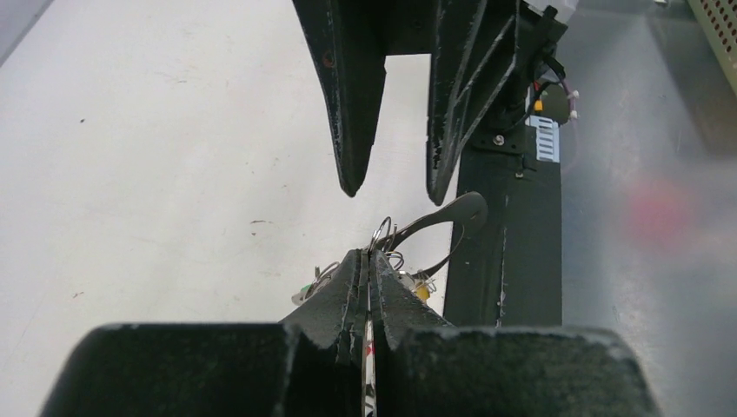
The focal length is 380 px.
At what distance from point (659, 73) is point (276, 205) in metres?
0.591

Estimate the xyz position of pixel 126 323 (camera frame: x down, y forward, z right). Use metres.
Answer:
(0.124, 0.412, -0.273)

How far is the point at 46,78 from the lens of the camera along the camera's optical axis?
1.817 feet

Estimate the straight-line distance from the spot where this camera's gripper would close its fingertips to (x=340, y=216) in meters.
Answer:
0.317

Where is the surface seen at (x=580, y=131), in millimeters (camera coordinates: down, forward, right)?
(-110, 515, 284)

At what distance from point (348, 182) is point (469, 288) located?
31.0cm

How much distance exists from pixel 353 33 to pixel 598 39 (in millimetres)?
603

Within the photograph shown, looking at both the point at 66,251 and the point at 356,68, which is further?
the point at 66,251

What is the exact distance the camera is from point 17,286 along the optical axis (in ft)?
1.408

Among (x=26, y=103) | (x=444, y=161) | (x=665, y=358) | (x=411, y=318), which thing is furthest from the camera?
(x=26, y=103)

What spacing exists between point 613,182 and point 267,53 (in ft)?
1.712

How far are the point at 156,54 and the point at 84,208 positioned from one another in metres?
0.261

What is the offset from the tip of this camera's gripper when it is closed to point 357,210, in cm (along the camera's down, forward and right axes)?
(-1.9, 31.7, -1.8)

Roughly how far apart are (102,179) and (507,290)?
0.523 meters

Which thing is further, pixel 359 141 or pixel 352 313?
pixel 359 141

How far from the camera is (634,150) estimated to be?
1.649ft

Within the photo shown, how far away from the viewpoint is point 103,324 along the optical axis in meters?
0.413

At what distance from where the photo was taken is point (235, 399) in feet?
0.099

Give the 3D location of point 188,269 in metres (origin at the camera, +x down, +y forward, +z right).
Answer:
(0.068, 0.437, -0.216)

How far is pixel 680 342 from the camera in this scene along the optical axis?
401mm

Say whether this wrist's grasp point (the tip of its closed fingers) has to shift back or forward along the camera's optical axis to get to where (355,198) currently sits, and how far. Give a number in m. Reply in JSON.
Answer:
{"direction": "forward", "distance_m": 0.324}

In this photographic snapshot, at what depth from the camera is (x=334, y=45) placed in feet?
0.452

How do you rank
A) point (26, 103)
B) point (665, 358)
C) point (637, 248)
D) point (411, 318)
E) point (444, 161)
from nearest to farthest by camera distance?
1. point (411, 318)
2. point (444, 161)
3. point (665, 358)
4. point (637, 248)
5. point (26, 103)

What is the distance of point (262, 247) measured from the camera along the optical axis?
1.470ft

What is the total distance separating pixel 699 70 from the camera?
0.560 metres

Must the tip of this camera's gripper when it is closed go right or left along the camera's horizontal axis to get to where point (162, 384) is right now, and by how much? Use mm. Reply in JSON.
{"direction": "left", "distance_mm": 16}

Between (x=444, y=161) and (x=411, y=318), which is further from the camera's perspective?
(x=444, y=161)
